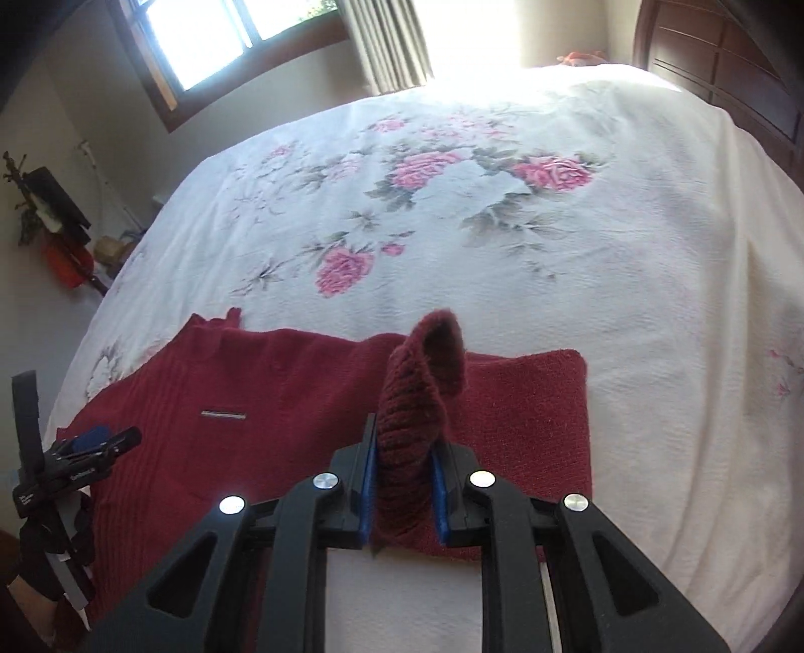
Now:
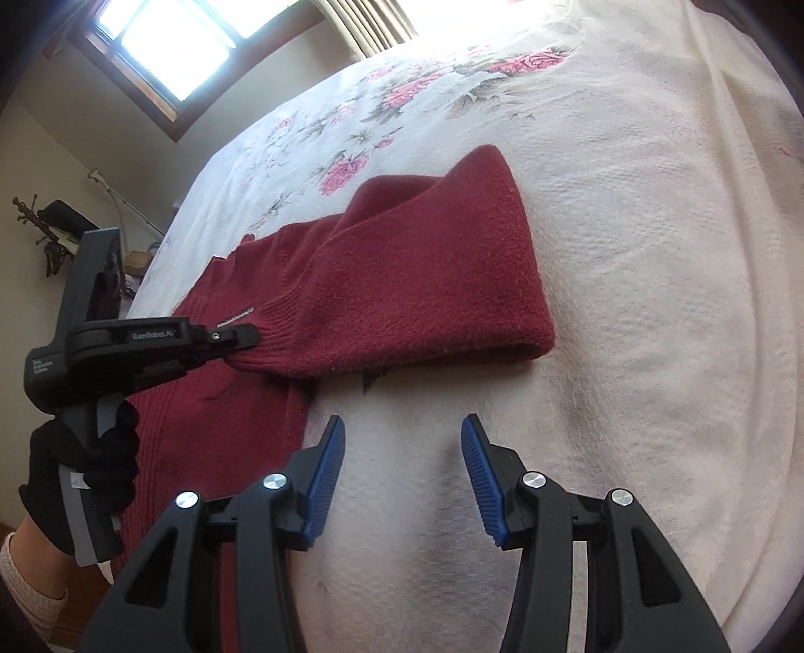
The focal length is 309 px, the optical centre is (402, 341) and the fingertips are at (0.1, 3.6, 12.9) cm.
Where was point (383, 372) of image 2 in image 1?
[389, 544]
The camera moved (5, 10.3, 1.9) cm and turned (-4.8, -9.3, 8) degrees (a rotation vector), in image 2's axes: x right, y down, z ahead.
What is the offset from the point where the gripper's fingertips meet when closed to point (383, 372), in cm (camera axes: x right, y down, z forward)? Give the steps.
Match in image 1: (389, 544)
Lens distortion: too large to triangulate
Estimated depth ~ 16.5 cm
Right of the camera = (x - centre x) * depth / focal length = (383 - 402) * 16.5 / 309 = -1.0 cm
Down from the camera = (y - centre y) * depth / focal length = (372 - 341) * 16.5 / 309 = 1.7 cm
Offset = (right, down, depth) - fingertips = (-1.0, 1.7, 16.5) - (0.1, 3.6, 12.9) = (-1.1, -1.9, 3.6) cm
Would closing now pinch that exact spot? no
